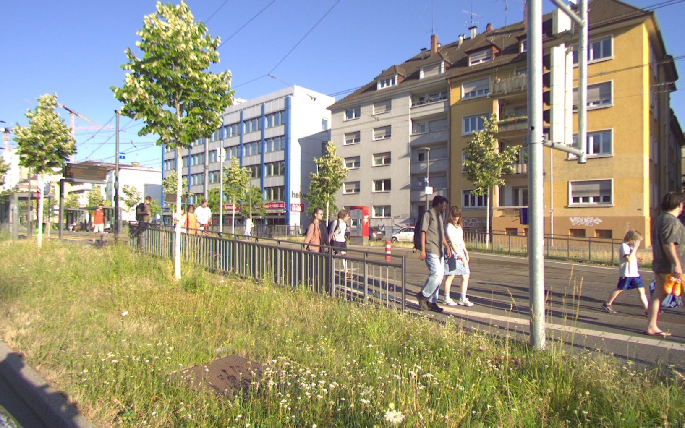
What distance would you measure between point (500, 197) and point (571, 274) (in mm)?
25461

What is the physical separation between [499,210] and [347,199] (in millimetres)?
18446

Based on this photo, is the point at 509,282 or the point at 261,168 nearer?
the point at 509,282

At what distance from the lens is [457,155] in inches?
1540

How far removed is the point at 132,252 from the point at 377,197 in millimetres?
35901

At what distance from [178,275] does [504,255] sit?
13.3m

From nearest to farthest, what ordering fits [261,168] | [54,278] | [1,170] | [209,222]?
1. [54,278]
2. [209,222]
3. [1,170]
4. [261,168]

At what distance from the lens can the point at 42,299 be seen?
700cm

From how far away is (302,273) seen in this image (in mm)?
7387

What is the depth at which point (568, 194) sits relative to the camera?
100 feet

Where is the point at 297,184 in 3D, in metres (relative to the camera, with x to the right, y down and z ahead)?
(-6.01, -3.85, 55.75)

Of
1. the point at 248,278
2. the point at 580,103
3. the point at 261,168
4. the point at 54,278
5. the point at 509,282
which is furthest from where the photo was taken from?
the point at 261,168

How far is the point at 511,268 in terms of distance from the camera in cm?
1371

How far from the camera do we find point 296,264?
7548mm

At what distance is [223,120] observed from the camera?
26.6 ft

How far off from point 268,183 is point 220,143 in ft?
159

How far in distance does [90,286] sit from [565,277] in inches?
448

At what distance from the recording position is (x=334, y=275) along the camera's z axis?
6.95 m

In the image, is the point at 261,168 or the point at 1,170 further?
the point at 261,168

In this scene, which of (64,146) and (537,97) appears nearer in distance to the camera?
(537,97)

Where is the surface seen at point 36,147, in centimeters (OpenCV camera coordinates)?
(-1120, -235, 1514)

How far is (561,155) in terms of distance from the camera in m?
31.0

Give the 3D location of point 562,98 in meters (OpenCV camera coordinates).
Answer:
(3.15, -1.60, 6.03)
